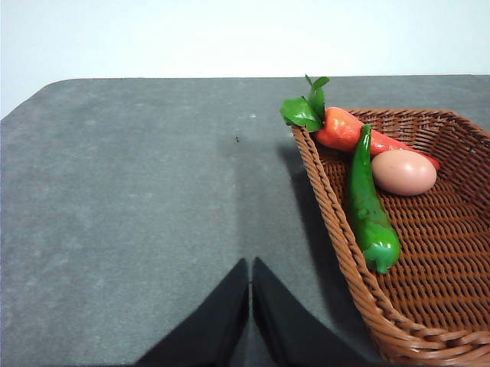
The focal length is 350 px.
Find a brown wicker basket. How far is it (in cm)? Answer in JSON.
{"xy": [424, 311], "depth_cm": 23.8}
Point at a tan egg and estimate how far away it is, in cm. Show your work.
Position in the image: (402, 172)
Opposite edges: (403, 150), (403, 195)
Apparent size = 195 - 150 = 45 px
Actual size ≈ 4.4 cm
Distance = focal length * actual size / apparent size = 350 * 4.4 / 45 = 34.2 cm
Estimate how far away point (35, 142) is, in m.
0.46
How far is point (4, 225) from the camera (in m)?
0.32
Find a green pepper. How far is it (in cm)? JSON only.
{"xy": [377, 237], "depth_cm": 24.8}
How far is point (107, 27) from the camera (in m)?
0.64
